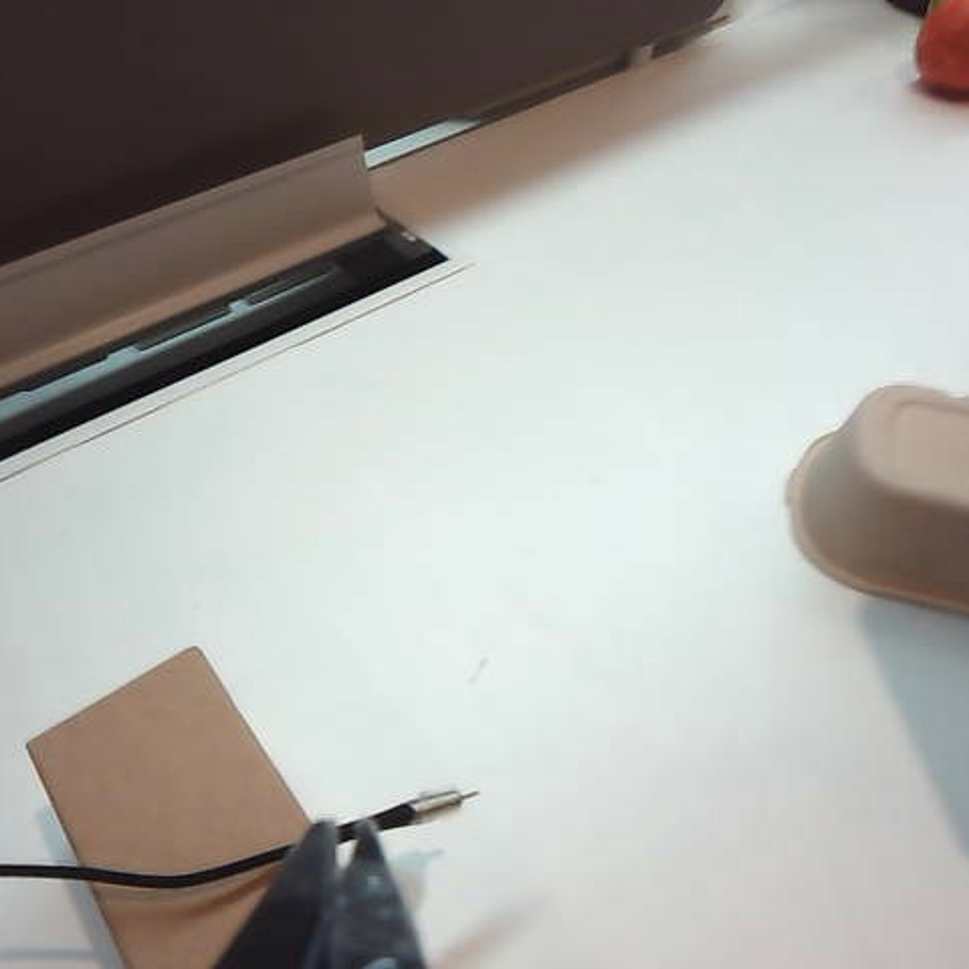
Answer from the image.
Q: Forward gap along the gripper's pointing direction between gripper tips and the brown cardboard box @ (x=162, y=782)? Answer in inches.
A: approximately 6.2 inches
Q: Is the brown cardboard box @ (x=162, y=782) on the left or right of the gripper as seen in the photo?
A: left
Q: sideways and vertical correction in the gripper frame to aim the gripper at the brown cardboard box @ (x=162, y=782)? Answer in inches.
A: left 3.3 inches, down 6.2 inches
